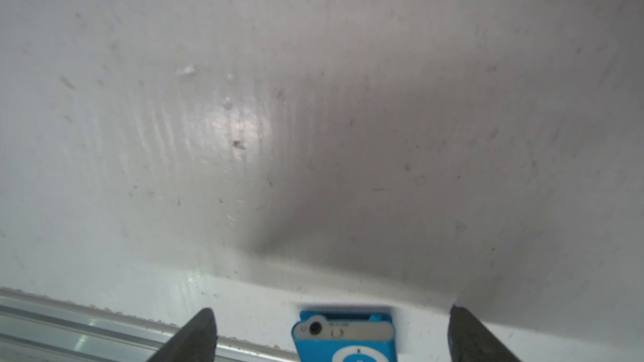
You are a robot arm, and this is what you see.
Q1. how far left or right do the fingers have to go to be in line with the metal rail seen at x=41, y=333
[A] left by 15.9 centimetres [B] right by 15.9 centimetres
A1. A

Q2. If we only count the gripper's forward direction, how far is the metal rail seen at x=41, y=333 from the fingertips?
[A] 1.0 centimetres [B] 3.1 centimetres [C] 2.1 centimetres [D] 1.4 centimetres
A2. B

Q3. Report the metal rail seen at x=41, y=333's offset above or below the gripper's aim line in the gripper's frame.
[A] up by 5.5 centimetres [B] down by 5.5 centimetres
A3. B

